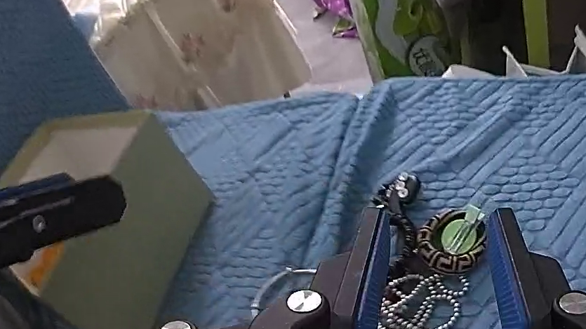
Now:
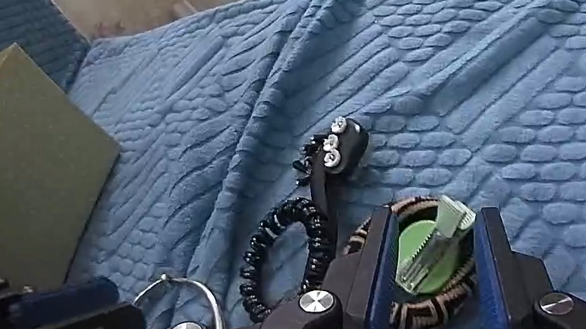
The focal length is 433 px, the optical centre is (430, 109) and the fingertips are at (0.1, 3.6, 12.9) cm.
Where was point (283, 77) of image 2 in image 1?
[358, 151]
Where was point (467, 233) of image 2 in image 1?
[481, 222]
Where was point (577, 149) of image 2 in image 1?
[531, 185]
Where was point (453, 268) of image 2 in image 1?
[476, 238]
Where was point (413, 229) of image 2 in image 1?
[451, 225]
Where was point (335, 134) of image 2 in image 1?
[402, 181]
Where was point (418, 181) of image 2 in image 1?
[448, 205]
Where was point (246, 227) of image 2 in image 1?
[347, 235]
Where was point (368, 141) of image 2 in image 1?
[420, 184]
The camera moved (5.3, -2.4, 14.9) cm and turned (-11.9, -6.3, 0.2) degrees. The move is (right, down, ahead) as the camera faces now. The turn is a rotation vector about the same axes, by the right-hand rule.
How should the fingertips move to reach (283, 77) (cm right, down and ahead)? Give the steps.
Same point in image 1: (358, 151)
Lens distortion: small
With the camera's turn undone = (358, 151) rotated by (11.9, 6.3, -0.2) degrees = (406, 61)
Disparity in x = 406 − 283 = 123 px
Pixels from centre = 406 − 430 = -24 px
Depth = (focal length × move right − pixels from centre × move ahead) ÷ disparity = (433 × 5.3 − (-24) × 14.9) ÷ 123 = (2294.9 − (-357.6)) ÷ 123 = 2652.5 ÷ 123 = 21.6 cm
Right of the camera ≈ -7.6 cm
Down from the camera ≈ -1.7 cm
From the fingertips = (right, down, depth) − fingertips = (-7.6, -1.7, 21.6) − (0.1, 3.6, 12.9) = (-7.7, -5.3, 8.7) cm
Is that point where the fingertips would close? no
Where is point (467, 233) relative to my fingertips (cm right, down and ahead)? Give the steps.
Same point in image 1: (481, 222)
Lens distortion: small
With the camera's turn undone = (481, 222) rotated by (11.9, 6.3, -0.2) degrees = (528, 131)
Disparity in y = 131 − 233 = -102 px
Pixels from centre = 131 − 109 = 22 px
Depth = (focal length × move down − pixels from centre × move ahead) ÷ disparity = (433 × (-2.4) − 22 × 14.9) ÷ (-102) = (-1039.2 − 327.8) ÷ (-102) = -1367 ÷ (-102) = 13.4 cm
Right of the camera ≈ 1.2 cm
Down from the camera ≈ 4.0 cm
From the fingertips = (right, down, depth) − fingertips = (1.2, 4.0, 13.4) − (0.1, 3.6, 12.9) = (1.1, 0.4, 0.5) cm
Is that point where the fingertips would close? yes
